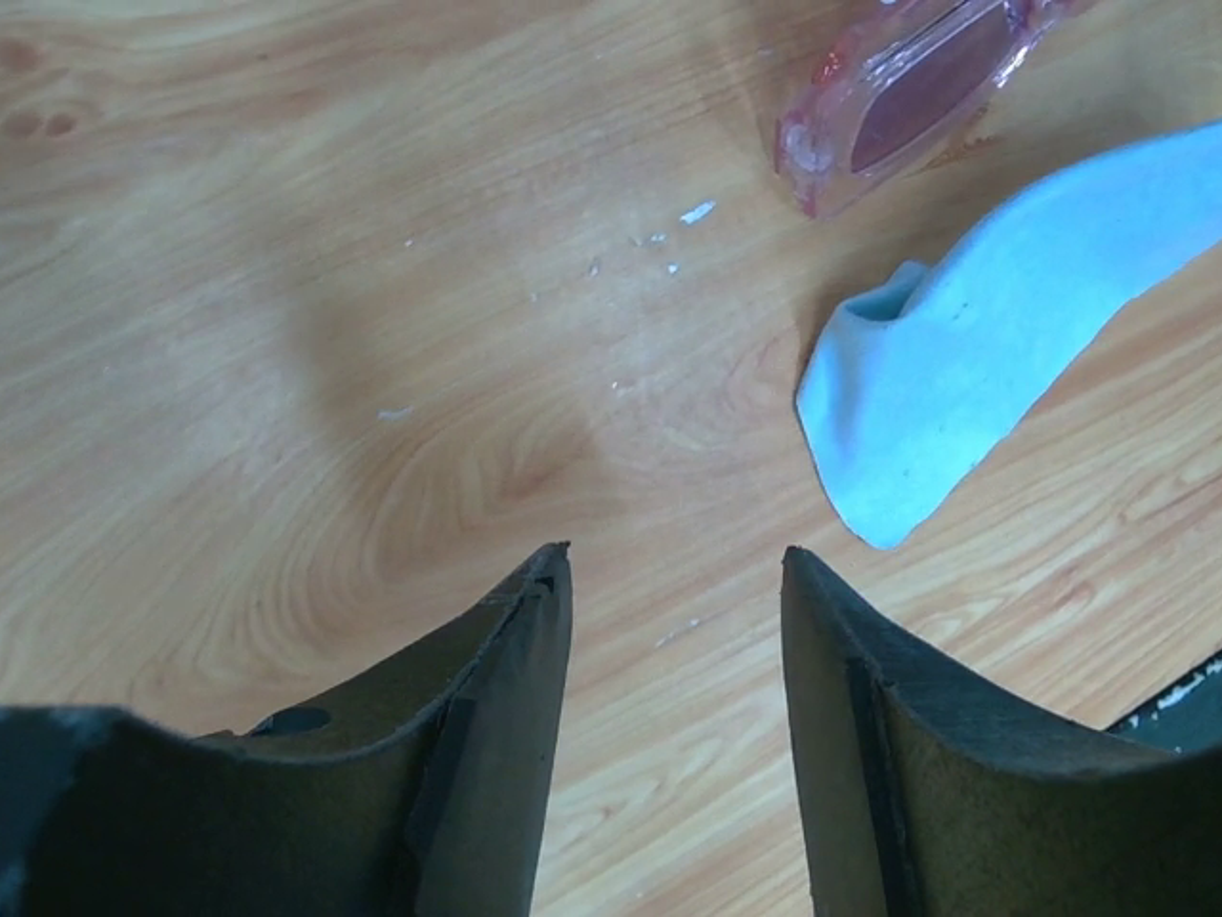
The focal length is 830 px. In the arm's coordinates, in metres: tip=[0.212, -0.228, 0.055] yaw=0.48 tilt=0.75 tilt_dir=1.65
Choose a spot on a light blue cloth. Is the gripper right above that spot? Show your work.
Light blue cloth: at (944, 352)
Going straight down, the gripper lands at: (602, 498)
Offset right in the picture ≈ 0.079 m
Offset up in the picture ≈ 0.034 m
Picture right, in the arm's axes = (cos(yaw), sin(yaw)) = (cos(0.48), sin(0.48)) = (0.887, 0.462)
Picture up, in the arm's axes = (-sin(yaw), cos(yaw)) = (-0.462, 0.887)
Move = offset right × picture right + offset up × picture up = 0.079 × (0.887, 0.462) + 0.034 × (-0.462, 0.887) = (0.054, 0.067) m
Goal = tip + move = (0.212, -0.228) + (0.054, 0.067) = (0.266, -0.161) m
Distance to move = √(0.054² + 0.067²) = 0.086 m
Lined up (within 0.02 m)? 0.086 ≥ 0.02, so no
